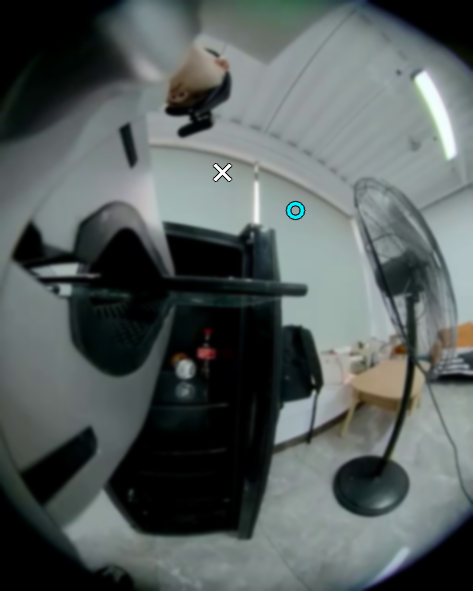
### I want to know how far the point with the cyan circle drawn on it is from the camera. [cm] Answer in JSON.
{"answer_cm": 133.6}

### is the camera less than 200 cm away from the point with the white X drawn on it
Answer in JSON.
{"answer": true}

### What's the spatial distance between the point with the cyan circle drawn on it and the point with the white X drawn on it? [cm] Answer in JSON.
{"answer_cm": 87.4}

